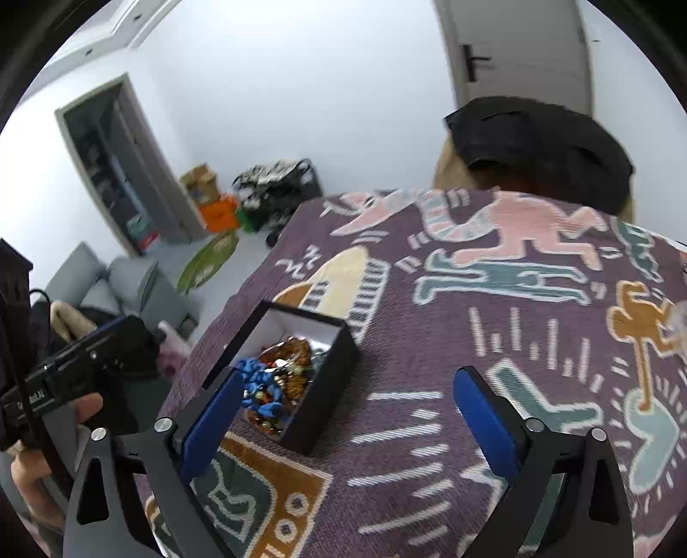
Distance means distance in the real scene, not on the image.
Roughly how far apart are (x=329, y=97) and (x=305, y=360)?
166.5cm

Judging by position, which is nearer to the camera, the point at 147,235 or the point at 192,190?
the point at 192,190

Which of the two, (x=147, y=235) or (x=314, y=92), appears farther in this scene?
(x=147, y=235)

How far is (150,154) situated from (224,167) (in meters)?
0.844

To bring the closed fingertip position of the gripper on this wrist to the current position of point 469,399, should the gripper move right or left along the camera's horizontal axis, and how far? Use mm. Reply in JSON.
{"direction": "right", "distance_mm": 48}

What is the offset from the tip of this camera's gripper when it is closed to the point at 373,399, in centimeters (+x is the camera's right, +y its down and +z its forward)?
(2.2, 5.8, 9.8)

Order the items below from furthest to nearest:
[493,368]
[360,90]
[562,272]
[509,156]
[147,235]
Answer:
[147,235] → [360,90] → [509,156] → [562,272] → [493,368]

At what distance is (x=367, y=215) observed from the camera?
1.415 ft

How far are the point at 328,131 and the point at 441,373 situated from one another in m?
1.718

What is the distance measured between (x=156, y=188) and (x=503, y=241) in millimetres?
2932

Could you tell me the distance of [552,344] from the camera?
0.675ft

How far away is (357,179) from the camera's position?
67.73 inches

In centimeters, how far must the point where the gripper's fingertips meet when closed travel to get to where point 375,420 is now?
11.3

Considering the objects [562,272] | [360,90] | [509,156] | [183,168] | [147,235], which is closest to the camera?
[562,272]

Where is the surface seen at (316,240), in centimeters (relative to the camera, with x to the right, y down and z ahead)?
(-5.1, -9.1, 42.9)

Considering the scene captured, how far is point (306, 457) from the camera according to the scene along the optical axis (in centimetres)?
20.1

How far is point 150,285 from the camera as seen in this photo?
1.154m

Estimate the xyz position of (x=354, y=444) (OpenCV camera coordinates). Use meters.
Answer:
(0.006, 0.127, 0.202)

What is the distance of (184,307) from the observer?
4.628ft

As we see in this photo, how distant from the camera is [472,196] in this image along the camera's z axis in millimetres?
361

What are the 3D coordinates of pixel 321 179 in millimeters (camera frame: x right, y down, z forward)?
(-190, -852, 1803)

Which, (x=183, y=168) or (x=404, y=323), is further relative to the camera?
(x=183, y=168)

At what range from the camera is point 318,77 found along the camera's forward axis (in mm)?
1199

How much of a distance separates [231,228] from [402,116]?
1.834 metres

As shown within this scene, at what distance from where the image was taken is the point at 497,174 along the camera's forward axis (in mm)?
460

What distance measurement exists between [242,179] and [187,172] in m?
0.896

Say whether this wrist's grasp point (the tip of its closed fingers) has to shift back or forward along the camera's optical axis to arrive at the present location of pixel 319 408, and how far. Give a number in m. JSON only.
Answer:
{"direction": "forward", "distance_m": 0.073}
